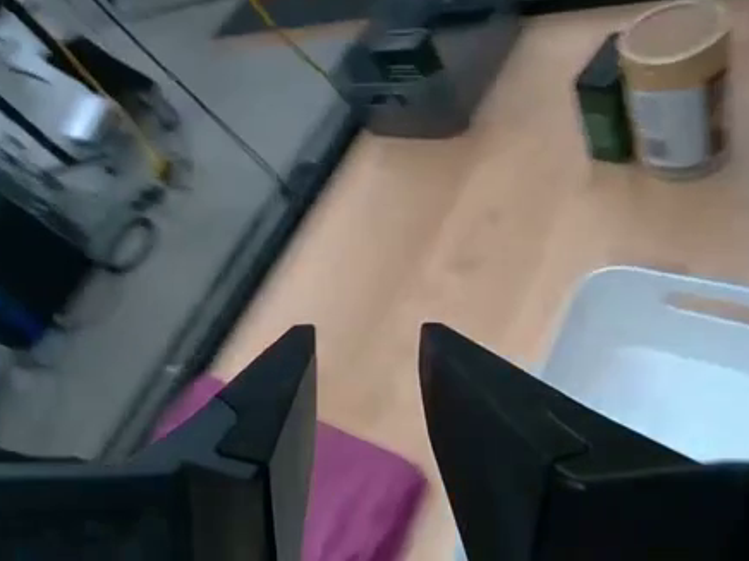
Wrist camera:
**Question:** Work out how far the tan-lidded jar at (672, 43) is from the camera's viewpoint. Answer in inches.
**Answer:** Somewhere near 13.5 in.

